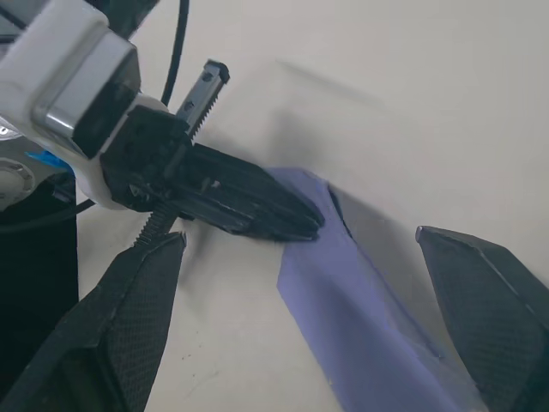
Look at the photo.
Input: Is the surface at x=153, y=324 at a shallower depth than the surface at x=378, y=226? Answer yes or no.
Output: yes
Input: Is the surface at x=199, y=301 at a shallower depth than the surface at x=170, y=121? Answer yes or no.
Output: no
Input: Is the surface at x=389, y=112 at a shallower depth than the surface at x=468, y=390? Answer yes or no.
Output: no
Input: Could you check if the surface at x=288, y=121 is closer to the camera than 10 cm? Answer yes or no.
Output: no
